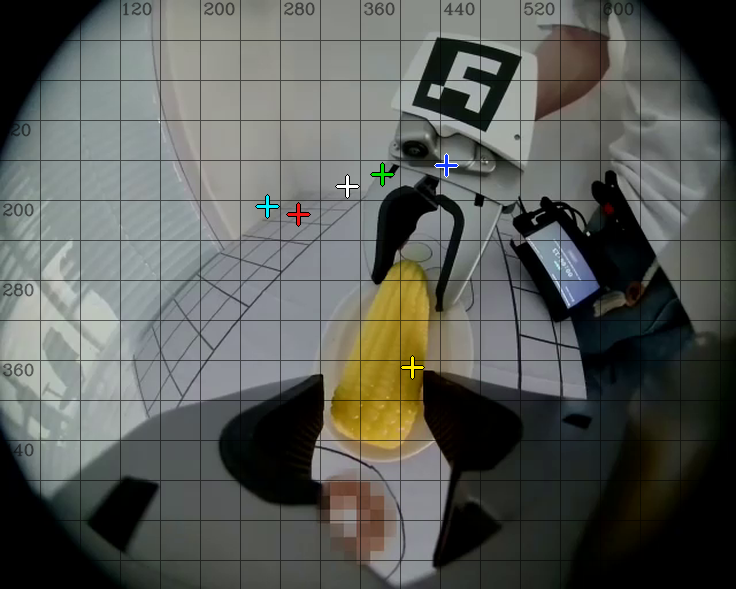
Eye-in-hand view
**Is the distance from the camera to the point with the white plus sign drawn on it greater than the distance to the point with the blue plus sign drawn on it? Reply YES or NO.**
YES

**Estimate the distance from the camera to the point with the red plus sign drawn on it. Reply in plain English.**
36.8 cm, roughly.

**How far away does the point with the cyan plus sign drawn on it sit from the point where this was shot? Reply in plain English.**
38.2 cm from the camera.

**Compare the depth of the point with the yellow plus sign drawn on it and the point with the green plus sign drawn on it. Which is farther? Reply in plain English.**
The point with the green plus sign drawn on it is farther.

